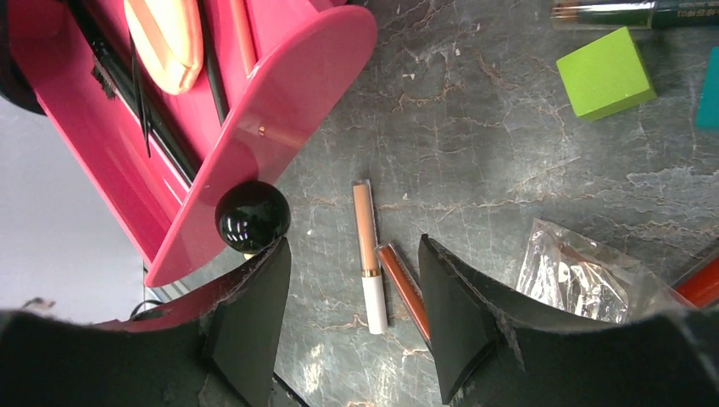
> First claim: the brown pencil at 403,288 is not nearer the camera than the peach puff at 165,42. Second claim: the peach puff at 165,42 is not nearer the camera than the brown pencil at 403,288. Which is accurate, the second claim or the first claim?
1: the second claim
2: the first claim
2
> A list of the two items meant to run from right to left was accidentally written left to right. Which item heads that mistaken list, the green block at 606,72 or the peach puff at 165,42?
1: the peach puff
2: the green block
1
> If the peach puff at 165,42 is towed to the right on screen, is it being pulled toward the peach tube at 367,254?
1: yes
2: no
1
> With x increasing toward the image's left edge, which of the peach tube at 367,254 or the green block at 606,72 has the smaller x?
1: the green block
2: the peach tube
1
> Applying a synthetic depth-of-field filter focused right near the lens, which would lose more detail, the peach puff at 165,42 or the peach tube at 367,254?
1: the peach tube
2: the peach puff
1
